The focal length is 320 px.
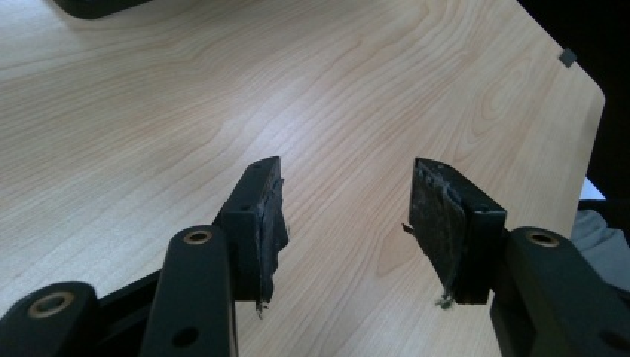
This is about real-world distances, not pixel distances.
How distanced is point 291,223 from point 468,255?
0.401 feet

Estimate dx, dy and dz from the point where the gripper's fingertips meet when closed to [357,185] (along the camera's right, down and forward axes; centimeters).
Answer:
(1.8, 0.2, 10.5)

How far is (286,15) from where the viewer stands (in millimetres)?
255

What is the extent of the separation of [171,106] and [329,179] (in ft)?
0.340

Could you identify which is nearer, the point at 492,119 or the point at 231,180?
the point at 231,180

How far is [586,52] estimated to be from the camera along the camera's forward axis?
73.9 centimetres

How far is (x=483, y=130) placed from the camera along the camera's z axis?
0.301m

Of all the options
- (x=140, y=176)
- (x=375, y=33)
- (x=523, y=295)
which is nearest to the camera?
(x=523, y=295)

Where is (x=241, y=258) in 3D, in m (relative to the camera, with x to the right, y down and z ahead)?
(-0.017, 0.019, 0.076)

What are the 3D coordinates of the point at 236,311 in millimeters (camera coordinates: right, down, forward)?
(-38, 65, 157)

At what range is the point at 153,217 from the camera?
6.23 inches

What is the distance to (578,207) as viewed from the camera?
329 mm

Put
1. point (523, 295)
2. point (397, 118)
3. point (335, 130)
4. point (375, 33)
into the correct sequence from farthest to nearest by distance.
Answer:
point (375, 33) → point (397, 118) → point (335, 130) → point (523, 295)

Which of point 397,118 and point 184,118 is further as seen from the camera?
point 397,118

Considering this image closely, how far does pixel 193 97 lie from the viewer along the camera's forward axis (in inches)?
7.62

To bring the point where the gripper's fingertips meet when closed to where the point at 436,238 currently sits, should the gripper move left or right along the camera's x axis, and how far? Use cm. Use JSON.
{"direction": "right", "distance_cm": 2.3}

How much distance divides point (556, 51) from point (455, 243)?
1.707 ft

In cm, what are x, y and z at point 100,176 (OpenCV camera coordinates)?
(-10.5, -0.1, 15.6)

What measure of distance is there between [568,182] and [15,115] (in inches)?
17.18

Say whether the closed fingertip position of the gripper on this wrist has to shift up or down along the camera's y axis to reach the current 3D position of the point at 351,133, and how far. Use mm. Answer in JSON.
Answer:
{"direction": "up", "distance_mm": 35}

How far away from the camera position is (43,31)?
0.567 ft

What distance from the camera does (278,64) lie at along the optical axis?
0.757 ft

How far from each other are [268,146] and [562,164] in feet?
1.041

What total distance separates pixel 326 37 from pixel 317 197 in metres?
0.141

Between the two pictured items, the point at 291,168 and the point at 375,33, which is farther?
the point at 375,33

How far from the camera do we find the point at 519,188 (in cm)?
28.8

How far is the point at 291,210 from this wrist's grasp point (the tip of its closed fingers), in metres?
0.083
